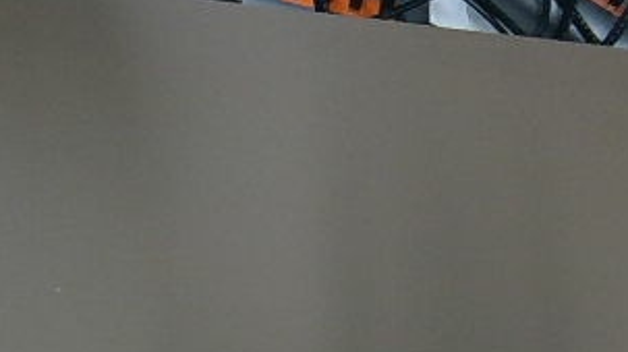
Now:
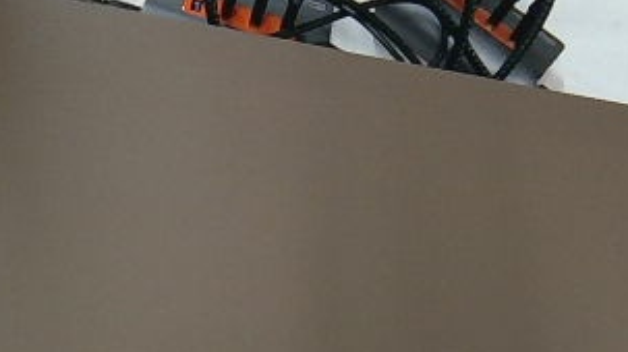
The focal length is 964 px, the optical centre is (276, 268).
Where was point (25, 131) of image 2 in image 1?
[156, 133]
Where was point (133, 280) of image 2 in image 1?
[276, 274]
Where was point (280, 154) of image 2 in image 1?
[406, 138]
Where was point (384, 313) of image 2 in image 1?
[525, 291]
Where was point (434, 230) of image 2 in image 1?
[566, 204]
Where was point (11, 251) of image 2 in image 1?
[156, 253]
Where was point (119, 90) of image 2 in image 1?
[241, 85]
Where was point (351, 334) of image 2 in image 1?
[495, 314]
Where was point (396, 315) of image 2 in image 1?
[538, 293]
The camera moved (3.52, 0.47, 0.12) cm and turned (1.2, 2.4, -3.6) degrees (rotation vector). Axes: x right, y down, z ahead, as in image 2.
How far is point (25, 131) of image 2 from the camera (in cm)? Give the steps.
Match in image 1: (156, 133)
Lens distortion: small
With the camera's turn undone = (156, 133) rotated by (-1.2, -2.4, 3.6) degrees = (123, 144)
Parallax in x = 123 - 25 = 98 px
Pixels from centre = 123 - 276 = -153 px
Depth = (focal length * move right - pixels from centre * move ahead) / parallax = (964 * 3.52 - (-153) * 0.12) / 98 = (3393.28 - (-18.36)) / 98 = 3411.64 / 98 = 34.8 cm
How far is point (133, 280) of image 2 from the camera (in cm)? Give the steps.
Match in image 1: (276, 274)
Lens distortion: small
With the camera's turn undone = (276, 274) rotated by (-1.2, -2.4, 3.6) degrees = (235, 293)
Parallax in x = 235 - 133 = 102 px
Pixels from centre = 235 - 276 = -41 px
Depth = (focal length * move right - pixels from centre * move ahead) / parallax = (964 * 3.52 - (-41) * 0.12) / 102 = (3393.28 - (-4.92)) / 102 = 3398.2 / 102 = 33.3 cm
